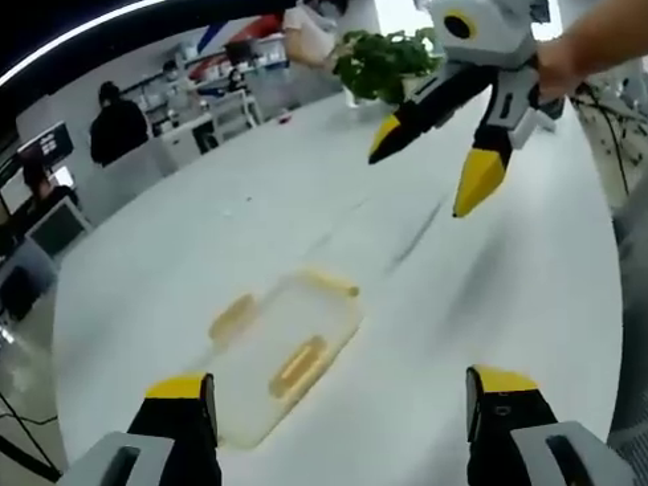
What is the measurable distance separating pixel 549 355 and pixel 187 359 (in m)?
0.343

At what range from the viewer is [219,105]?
8.444ft

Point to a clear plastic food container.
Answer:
(270, 362)

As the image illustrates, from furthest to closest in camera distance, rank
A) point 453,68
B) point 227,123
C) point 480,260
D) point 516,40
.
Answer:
point 227,123, point 480,260, point 453,68, point 516,40

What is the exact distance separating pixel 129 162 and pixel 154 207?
435 mm

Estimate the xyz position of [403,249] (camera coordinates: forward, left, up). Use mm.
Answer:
(310, -90, -7)

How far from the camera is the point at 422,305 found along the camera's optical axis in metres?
0.245

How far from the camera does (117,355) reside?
27.6 centimetres

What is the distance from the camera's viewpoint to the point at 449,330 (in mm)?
216

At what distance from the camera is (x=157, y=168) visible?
3.163ft

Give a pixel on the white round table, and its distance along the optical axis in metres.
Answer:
(467, 282), 0.249 metres

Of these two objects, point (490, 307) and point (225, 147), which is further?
point (225, 147)

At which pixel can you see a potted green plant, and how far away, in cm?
[384,61], 63.1 cm

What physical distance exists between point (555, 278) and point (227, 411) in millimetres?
338

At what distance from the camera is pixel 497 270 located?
0.248 m

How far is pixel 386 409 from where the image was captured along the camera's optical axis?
0.178m

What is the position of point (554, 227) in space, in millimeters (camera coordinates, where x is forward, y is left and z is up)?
(266, -288, 20)

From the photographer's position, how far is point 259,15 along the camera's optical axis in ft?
12.452

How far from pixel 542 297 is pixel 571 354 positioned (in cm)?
6.8

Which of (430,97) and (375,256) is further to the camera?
(375,256)
